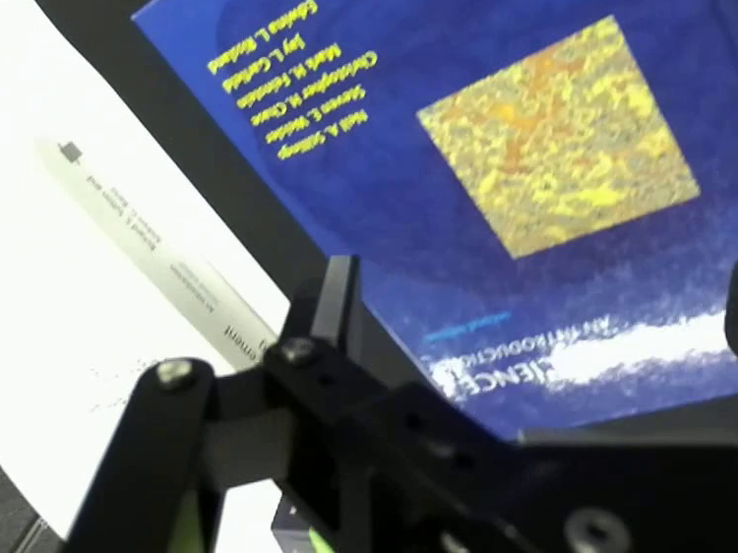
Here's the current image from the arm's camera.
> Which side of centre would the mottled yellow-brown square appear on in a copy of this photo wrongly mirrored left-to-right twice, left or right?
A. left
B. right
B
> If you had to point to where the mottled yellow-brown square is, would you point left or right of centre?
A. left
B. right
B
